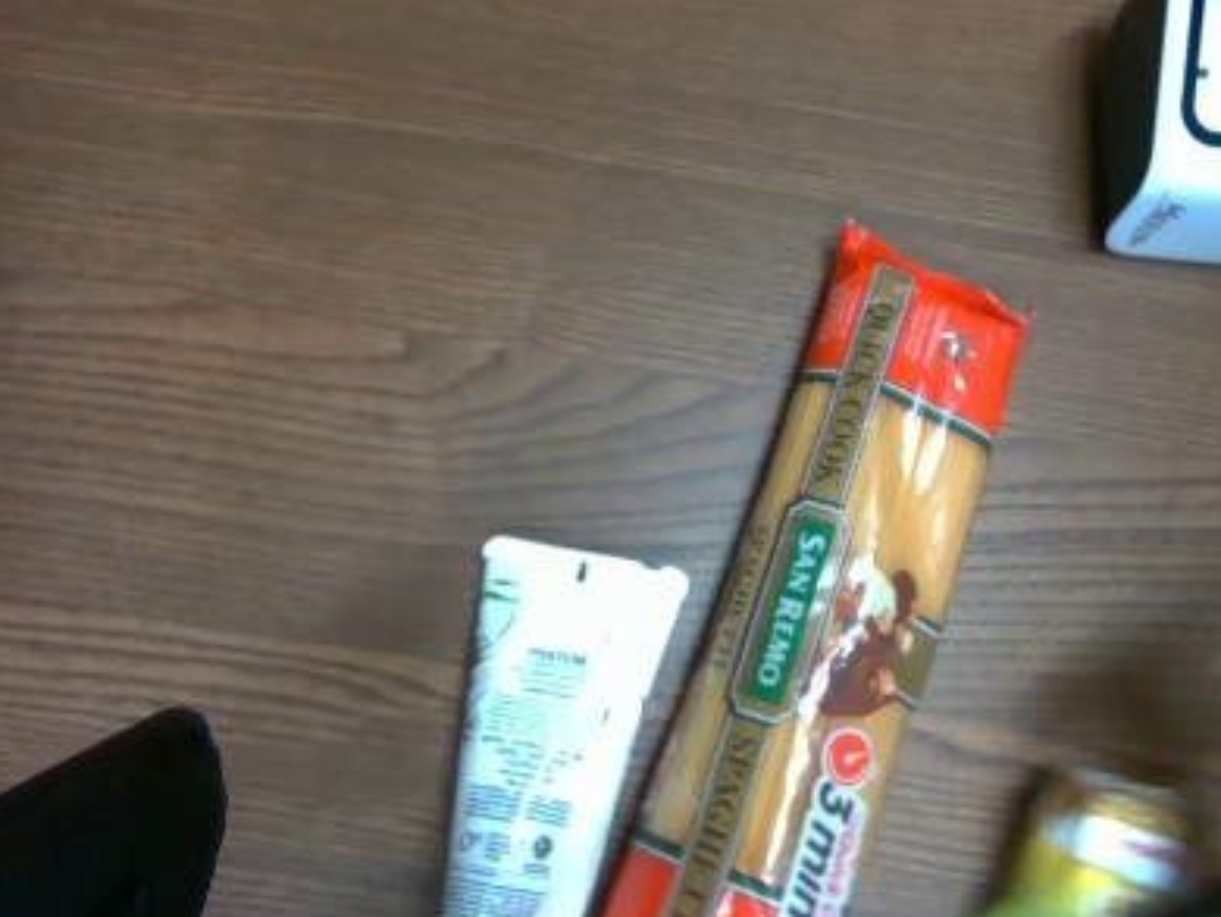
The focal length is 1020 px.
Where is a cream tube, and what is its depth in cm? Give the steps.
Position in the image: (580, 608)
Edges: (463, 751), (625, 770)
Size in the image = sqrt((625 - 463)**2 + (770 - 751)**2) = 163 px
Actual size ~ 5.6 cm
Distance = focal length * actual size / size in the image = 1020 * 5.6 / 163 = 35.0 cm
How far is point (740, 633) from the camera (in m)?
0.362
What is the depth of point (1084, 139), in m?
0.473
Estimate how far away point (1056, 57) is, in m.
0.483
